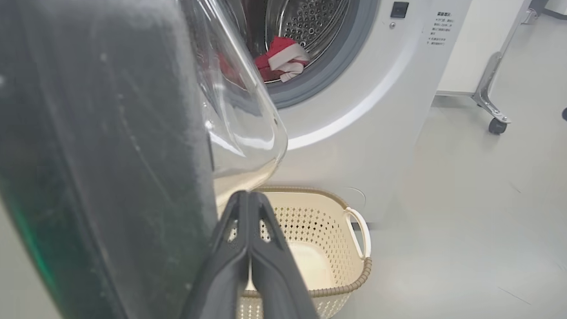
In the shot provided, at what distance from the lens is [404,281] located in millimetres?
619

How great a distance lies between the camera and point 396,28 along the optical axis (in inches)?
17.69

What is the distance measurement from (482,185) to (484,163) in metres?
0.109

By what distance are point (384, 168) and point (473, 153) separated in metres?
0.552

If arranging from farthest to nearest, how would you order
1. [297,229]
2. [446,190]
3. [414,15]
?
[446,190]
[297,229]
[414,15]

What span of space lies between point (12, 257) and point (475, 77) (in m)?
1.419

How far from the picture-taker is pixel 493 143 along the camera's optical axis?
105.6 cm

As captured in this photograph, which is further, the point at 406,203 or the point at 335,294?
the point at 406,203

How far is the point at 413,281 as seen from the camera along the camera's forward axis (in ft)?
2.042

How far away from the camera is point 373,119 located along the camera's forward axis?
522 millimetres

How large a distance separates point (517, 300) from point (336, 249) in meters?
0.338

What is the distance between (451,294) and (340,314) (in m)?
0.214

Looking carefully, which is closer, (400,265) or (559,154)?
(400,265)

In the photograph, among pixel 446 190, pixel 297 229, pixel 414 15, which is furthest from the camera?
pixel 446 190

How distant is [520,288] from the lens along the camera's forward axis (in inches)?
25.21

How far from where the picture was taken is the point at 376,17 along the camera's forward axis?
438 mm

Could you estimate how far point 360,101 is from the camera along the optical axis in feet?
1.686

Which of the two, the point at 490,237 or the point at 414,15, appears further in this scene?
the point at 490,237

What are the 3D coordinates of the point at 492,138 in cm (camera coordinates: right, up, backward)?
(66.1, 6.7, -108.0)

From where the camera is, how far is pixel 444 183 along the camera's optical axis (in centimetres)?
87.2

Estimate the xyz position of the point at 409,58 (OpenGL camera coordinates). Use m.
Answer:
(0.176, 0.142, -0.464)

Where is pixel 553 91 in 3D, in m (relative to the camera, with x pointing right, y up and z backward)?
(1.157, 0.294, -1.453)

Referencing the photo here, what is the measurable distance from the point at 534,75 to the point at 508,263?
1.290 meters
